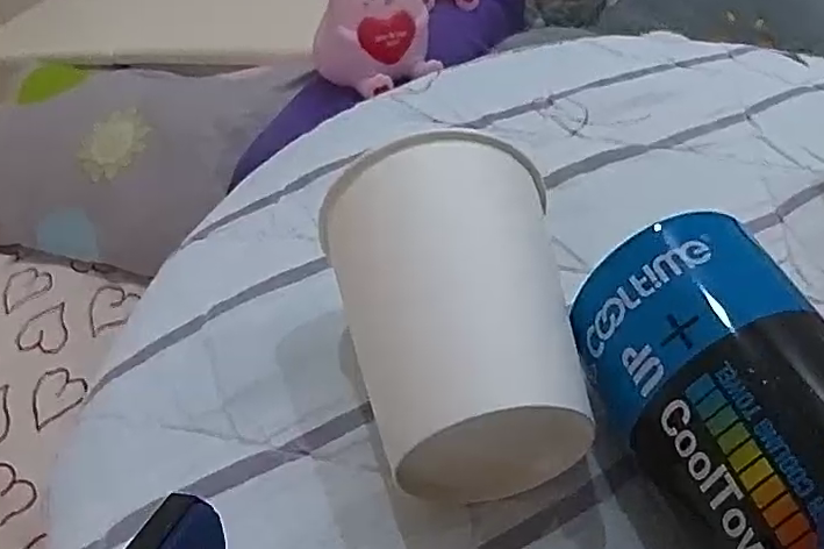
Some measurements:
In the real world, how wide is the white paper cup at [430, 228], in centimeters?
Approximately 5.7 cm
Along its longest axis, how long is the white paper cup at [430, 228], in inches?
Approximately 4.1 in
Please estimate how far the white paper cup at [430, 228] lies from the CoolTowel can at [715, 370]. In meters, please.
Approximately 0.081 m
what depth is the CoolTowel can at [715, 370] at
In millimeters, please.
Approximately 168 mm
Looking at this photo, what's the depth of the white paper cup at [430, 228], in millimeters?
Approximately 187 mm
